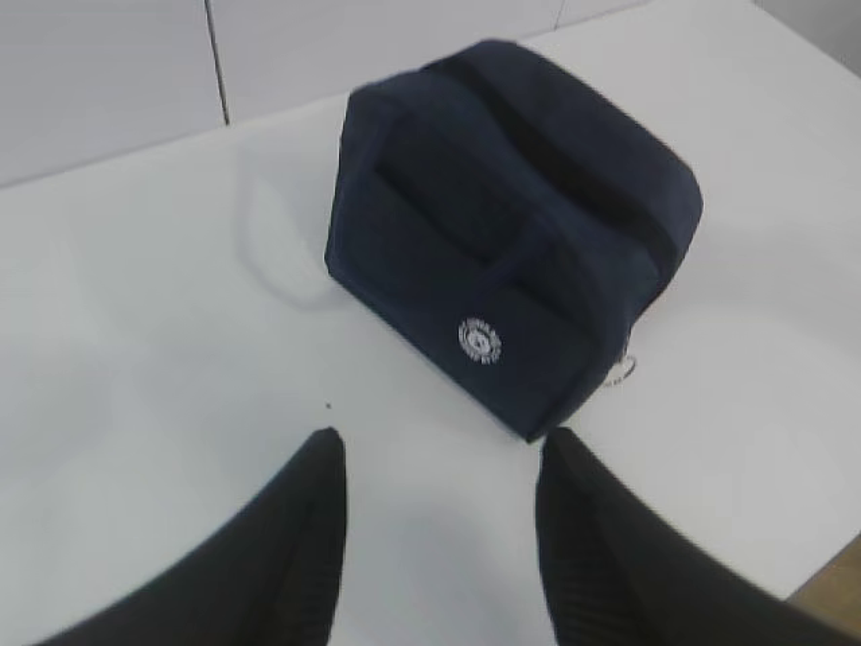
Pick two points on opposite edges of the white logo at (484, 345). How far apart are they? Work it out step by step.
Actual span: about 3.3 cm
Edge pixels: (462, 323), (498, 359)
Span in the image = sqrt((498 - 462)^2 + (359 - 323)^2) = 51 px
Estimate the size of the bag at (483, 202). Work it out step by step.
Actual span: about 20.0 cm
Edge pixels: (352, 97), (632, 322)
Span in the image = sqrt((632 - 352)^2 + (322 - 97)^2) = 359 px
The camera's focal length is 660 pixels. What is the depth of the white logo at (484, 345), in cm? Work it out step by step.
Depth = focal length * actual span / span in the image = 660 * 3.3 / 51 = 42.7 cm
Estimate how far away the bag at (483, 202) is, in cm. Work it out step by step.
Depth = focal length * actual span / span in the image = 660 * 20.0 / 359 = 36.8 cm
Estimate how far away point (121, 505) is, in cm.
42.2
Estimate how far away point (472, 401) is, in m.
0.49
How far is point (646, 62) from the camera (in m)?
0.74
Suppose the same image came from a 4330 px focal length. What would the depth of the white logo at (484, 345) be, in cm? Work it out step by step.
Depth = focal length * actual span / span in the image = 4330 * 3.3 / 51 = 280.2 cm
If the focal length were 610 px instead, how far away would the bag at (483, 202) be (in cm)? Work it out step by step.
Depth = focal length * actual span / span in the image = 610 * 20.0 / 359 = 34.0 cm
